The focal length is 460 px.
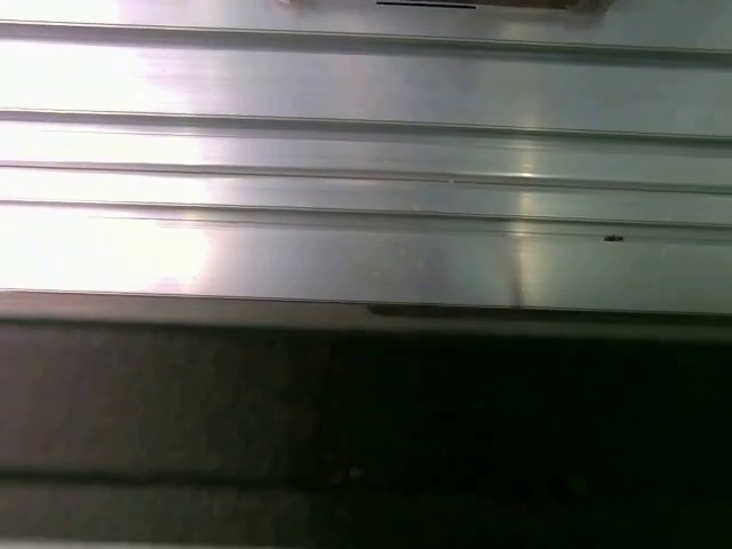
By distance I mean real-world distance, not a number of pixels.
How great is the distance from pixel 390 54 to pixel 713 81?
0.481ft

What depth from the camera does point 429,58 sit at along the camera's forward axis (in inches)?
7.97

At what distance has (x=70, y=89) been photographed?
0.201m

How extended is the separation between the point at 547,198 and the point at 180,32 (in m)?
0.183

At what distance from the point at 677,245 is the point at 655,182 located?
0.032 meters

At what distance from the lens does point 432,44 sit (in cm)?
20.2

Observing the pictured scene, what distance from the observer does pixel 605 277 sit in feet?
0.693

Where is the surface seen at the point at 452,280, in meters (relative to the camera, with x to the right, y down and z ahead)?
(0.041, 0.001, 0.211)

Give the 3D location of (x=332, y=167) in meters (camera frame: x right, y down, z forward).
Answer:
(-0.014, -0.050, 0.205)

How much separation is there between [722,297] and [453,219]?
132mm

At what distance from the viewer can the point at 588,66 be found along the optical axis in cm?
20.3

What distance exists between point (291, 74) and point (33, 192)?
0.421 ft

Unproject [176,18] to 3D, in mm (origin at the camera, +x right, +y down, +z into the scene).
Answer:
(-84, -117, 202)

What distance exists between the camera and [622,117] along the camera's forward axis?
7.99 inches

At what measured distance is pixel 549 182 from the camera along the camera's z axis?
0.207 m

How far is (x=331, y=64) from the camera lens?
20.2 centimetres

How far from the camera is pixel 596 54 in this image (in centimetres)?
20.3

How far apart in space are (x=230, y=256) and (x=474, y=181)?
117 mm
